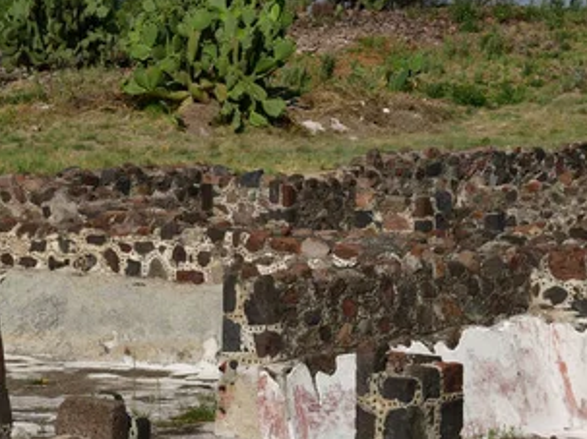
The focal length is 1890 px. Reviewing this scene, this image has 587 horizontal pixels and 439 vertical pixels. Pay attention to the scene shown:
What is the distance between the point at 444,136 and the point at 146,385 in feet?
65.1

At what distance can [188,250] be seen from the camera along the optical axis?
13.7 metres

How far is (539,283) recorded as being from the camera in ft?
41.2

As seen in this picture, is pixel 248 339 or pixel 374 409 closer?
pixel 374 409

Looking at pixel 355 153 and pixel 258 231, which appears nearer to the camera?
pixel 258 231

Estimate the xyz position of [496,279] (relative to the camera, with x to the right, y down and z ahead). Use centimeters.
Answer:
(132, 39, 1236)

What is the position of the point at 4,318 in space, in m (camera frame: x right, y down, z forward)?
(-2.14, 0.73, 13.96)

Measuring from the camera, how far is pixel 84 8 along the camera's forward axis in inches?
1525

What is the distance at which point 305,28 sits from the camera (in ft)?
153

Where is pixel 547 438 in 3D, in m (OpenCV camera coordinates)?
(1.59, 1.38, 11.99)

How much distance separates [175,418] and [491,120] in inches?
952

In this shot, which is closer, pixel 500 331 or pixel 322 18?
pixel 500 331

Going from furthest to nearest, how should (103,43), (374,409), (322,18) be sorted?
(322,18) → (103,43) → (374,409)

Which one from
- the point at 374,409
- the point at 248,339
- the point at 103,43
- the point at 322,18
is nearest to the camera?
the point at 374,409

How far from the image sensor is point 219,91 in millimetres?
29904

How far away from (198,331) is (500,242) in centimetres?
220

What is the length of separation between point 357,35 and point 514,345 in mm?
33448

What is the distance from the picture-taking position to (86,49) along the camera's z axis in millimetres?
38498

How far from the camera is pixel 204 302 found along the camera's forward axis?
13.4 meters

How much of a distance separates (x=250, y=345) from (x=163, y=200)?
24.0 ft

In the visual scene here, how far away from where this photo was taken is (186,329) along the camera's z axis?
13.4 meters

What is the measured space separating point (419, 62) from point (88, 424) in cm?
3340

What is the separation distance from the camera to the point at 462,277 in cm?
1209
